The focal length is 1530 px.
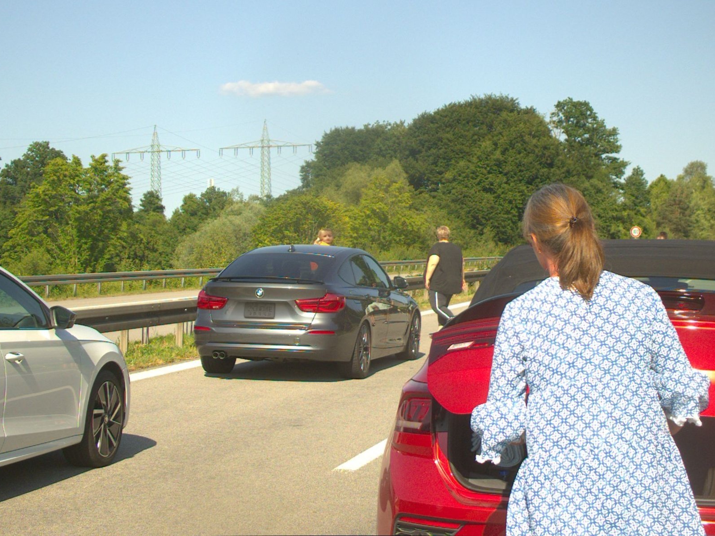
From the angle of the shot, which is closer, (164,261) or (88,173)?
(164,261)

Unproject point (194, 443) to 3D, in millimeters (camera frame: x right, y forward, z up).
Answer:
(-1225, 11502, -1313)

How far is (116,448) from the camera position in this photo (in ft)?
33.4

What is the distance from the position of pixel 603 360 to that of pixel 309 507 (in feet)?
16.6

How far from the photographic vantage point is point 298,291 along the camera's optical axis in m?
16.2

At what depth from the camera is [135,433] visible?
11943mm

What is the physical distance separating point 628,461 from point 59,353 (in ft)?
19.4

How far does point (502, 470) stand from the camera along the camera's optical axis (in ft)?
13.2

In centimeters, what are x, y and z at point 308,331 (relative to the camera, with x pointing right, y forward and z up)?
(-53, 1632, -67)

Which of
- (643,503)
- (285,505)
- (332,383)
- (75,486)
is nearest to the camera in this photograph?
(643,503)

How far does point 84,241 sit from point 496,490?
7144 cm

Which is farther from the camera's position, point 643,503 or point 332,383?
point 332,383

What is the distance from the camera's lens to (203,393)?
15026 mm

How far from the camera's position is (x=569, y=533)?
12.7 feet

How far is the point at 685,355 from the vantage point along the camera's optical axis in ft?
13.1

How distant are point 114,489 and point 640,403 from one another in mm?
5986

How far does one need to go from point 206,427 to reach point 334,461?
6.84 feet

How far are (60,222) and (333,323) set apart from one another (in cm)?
5933

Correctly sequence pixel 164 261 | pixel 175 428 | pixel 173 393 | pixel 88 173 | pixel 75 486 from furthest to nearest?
pixel 88 173, pixel 164 261, pixel 173 393, pixel 175 428, pixel 75 486

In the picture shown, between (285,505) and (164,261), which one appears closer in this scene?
(285,505)

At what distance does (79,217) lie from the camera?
7493 centimetres

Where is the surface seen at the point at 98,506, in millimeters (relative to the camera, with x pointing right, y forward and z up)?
(-1480, 8738, -1355)

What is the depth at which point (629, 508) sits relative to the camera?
3.84 meters
